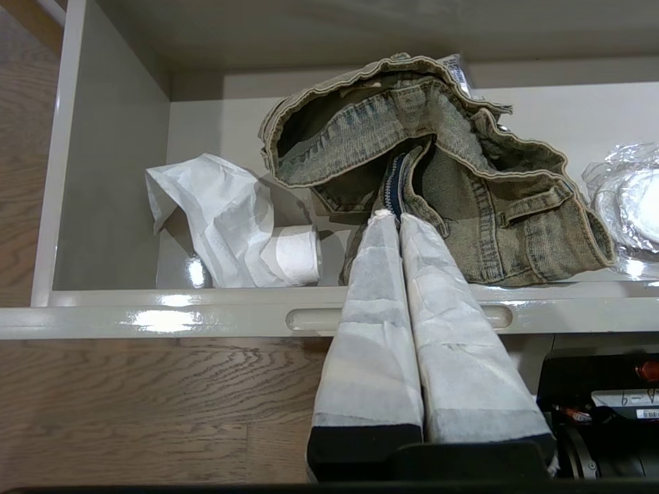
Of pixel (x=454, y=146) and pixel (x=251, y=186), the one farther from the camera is pixel (x=251, y=186).
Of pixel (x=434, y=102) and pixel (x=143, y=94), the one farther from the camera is pixel (x=143, y=94).
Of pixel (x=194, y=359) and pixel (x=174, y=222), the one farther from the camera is pixel (x=194, y=359).
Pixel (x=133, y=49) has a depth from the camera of forty-five centimetres.
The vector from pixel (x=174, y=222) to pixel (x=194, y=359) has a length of forty-four centimetres.
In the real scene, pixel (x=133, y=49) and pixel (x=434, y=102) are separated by thirty-one centimetres, point to point.
